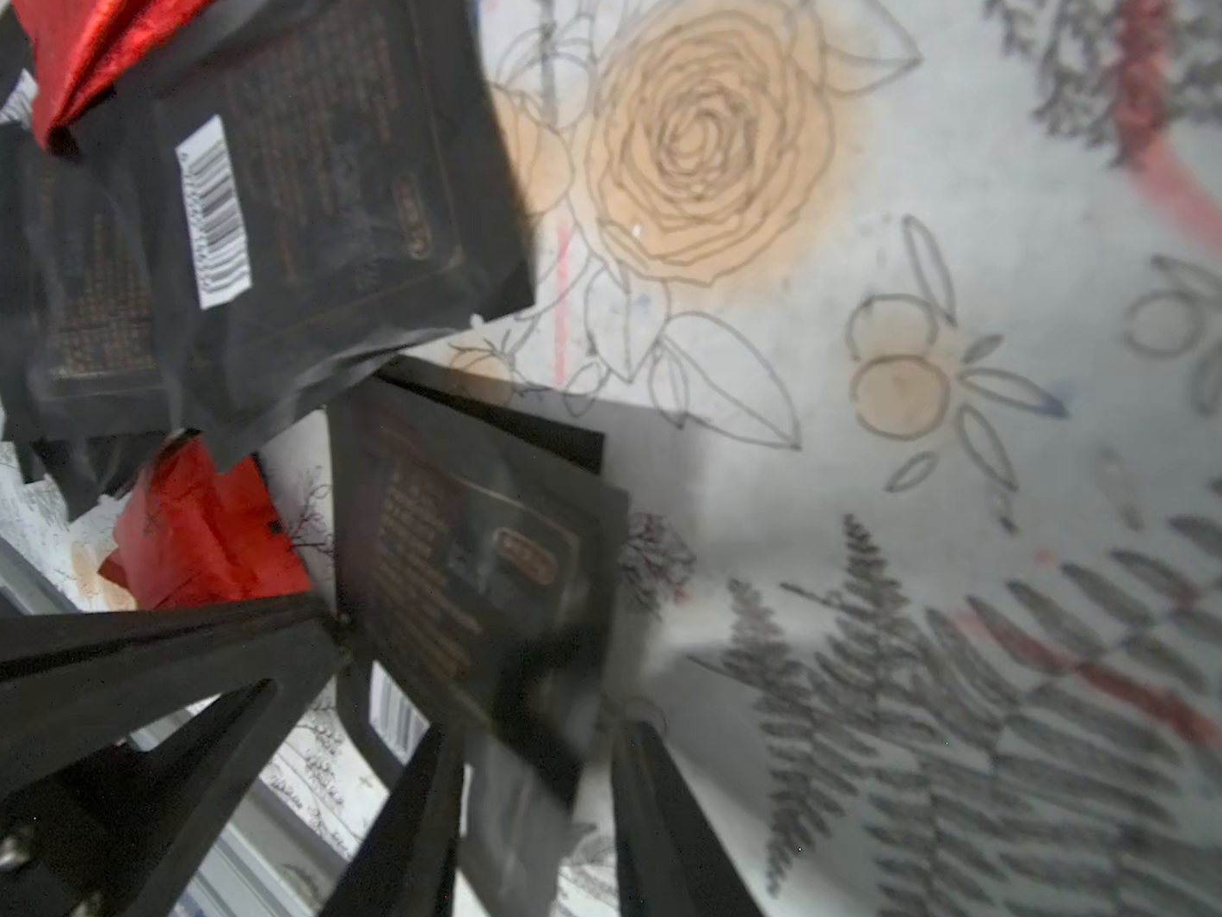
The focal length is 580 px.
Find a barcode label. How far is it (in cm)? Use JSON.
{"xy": [203, 152], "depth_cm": 12.6}
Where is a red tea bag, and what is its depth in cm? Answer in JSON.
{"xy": [203, 540], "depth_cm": 15.9}
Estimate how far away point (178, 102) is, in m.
0.129
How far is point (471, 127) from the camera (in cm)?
10.3
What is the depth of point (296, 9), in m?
0.117
